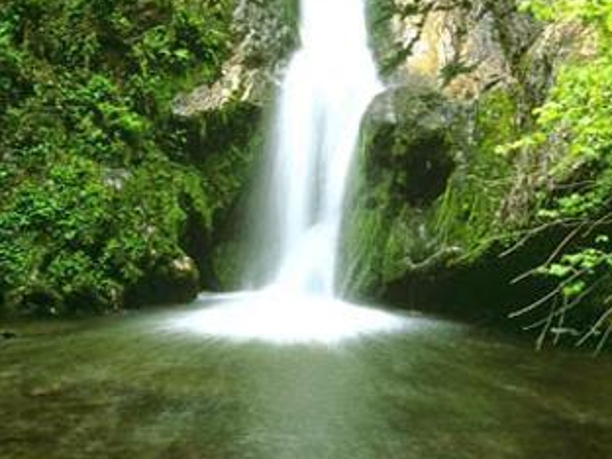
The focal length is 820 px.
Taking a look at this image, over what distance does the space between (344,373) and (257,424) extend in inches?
76.2

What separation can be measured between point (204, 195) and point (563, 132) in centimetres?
539

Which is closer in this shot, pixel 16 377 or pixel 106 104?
pixel 16 377

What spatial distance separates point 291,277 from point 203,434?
6.60 m

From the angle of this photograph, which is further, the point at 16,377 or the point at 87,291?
the point at 87,291

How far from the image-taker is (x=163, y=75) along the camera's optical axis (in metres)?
12.8

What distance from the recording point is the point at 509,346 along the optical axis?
10250 mm

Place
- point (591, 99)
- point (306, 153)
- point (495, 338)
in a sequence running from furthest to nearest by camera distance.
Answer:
point (306, 153)
point (495, 338)
point (591, 99)

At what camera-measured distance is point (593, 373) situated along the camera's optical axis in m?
8.88

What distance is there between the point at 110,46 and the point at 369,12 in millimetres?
4914

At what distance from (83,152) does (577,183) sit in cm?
712

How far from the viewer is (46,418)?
653 cm

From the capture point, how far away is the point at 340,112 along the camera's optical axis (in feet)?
44.5

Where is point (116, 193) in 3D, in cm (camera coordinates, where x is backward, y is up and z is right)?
(-1186, 54, -272)

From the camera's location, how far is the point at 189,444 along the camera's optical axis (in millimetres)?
6135

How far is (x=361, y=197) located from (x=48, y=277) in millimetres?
4745

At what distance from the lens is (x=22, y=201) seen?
11455 mm

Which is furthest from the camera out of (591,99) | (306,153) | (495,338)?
(306,153)

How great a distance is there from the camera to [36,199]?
1149 cm

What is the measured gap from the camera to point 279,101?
13.3m

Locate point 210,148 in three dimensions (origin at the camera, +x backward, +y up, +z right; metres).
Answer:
(-12.86, 1.29, -1.48)

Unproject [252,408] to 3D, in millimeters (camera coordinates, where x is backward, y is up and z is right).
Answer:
(-7183, -1541, -460)

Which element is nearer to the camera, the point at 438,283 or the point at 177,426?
the point at 177,426
